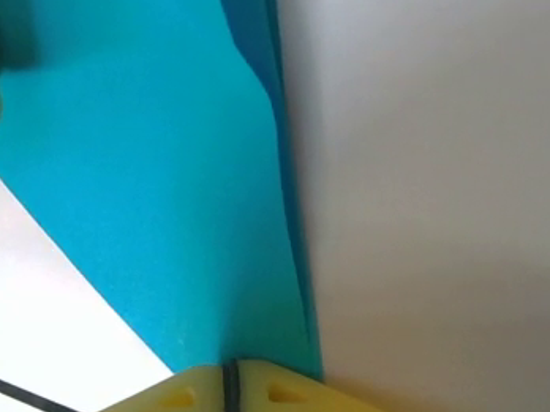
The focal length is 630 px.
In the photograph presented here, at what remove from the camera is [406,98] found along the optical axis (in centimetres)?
6.7

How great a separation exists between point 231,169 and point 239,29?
0.02m

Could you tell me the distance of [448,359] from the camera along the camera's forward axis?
0.08m

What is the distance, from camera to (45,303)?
113mm

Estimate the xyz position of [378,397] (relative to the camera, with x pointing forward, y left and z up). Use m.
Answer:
(0.085, -0.013, -0.025)

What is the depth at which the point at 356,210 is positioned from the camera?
0.07 m

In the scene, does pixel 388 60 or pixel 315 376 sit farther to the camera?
pixel 315 376

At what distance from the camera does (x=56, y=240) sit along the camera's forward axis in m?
0.10

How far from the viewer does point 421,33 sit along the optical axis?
6.4 cm

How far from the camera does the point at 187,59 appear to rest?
76mm

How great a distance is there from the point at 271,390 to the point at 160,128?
37mm

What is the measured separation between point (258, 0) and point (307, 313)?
0.134 feet

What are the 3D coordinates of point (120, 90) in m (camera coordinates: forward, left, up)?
(0.083, 0.021, 0.016)

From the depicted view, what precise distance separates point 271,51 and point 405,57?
0.049 ft

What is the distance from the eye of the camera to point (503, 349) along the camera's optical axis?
7.4 centimetres

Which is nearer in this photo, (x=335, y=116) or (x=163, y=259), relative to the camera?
(x=335, y=116)

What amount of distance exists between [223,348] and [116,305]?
0.02 m

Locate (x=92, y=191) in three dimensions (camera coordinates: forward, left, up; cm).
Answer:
(9.4, 2.8, 0.2)

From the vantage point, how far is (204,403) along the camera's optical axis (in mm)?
78

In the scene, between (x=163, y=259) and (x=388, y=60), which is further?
(x=163, y=259)

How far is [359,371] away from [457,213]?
0.03 metres
